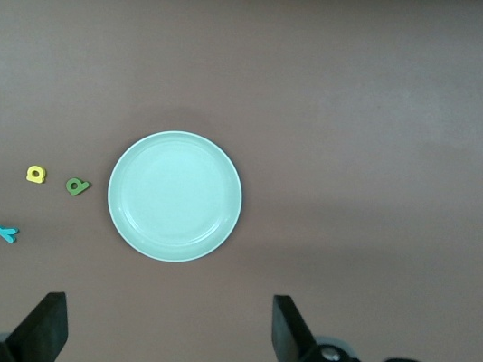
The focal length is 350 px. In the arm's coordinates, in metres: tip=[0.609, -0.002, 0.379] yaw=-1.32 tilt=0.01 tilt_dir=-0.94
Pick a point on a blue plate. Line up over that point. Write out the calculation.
Blue plate: at (174, 195)
Spot straight below the gripper: (183, 186)
Gap right in the image ≈ -0.015 m
Gap up in the image ≈ -0.015 m
Image right, in the arm's axes = (cos(yaw), sin(yaw)) = (cos(-1.32), sin(-1.32)) = (0.248, -0.969)
Image up, in the arm's axes = (-sin(yaw), cos(yaw)) = (0.969, 0.248)
Move = gap right × image right + gap up × image up = -0.015 × (0.248, -0.969) + (-0.015) × (0.969, 0.248) = (-0.018, 0.011) m
Target = tip + move = (0.609, -0.002) + (-0.018, 0.011) = (0.591, 0.009) m
Distance to move = √((-0.018)² + 0.011²) = 0.021 m
Lined up already (within 0.02 m)? 0.021 ≥ 0.02, so no
